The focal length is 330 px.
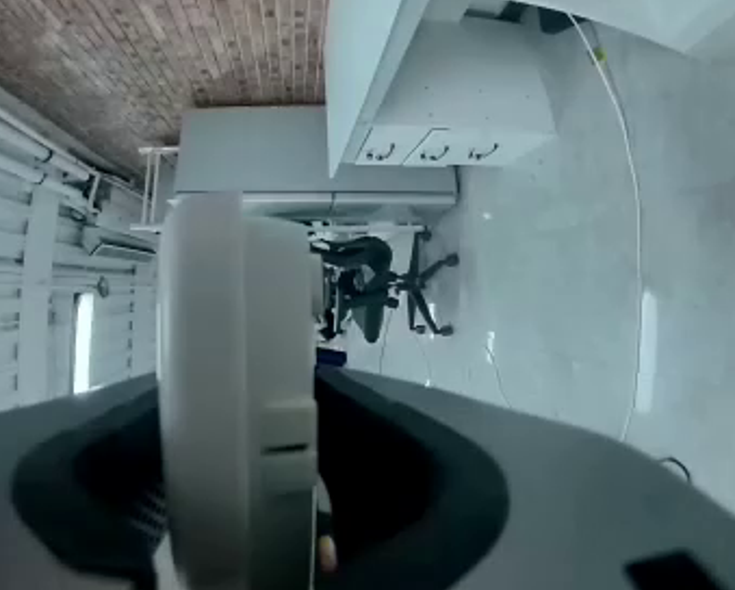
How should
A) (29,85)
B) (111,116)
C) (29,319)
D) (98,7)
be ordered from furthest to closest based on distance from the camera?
(29,319), (111,116), (29,85), (98,7)

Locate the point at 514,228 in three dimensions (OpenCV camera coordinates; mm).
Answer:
(600, -241, 1327)

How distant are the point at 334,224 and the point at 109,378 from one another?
310.8 centimetres

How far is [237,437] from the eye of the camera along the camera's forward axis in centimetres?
6.7

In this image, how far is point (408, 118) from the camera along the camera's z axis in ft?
2.919

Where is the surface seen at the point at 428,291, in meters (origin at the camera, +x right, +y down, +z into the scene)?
(0.390, -0.016, 2.208)

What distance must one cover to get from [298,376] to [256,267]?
27 mm

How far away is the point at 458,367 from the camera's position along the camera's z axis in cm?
186.1

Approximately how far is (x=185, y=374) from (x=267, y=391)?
0.019 m

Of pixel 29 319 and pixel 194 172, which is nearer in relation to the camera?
pixel 194 172

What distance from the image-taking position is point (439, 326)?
207.9 cm

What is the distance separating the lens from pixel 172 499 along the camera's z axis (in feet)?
0.202

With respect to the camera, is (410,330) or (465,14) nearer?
(465,14)

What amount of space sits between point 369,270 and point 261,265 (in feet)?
5.668

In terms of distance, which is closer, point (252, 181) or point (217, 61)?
point (217, 61)

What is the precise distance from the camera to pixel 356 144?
0.995 meters

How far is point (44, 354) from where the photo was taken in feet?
5.466

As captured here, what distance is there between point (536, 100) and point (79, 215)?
3280 mm

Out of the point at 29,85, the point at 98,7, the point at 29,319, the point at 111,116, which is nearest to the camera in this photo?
the point at 98,7

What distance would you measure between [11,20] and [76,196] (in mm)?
1474

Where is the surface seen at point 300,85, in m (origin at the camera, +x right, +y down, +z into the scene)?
(-0.287, -1.041, 1.401)

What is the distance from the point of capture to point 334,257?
70.08 inches

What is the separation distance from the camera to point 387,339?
2938 millimetres
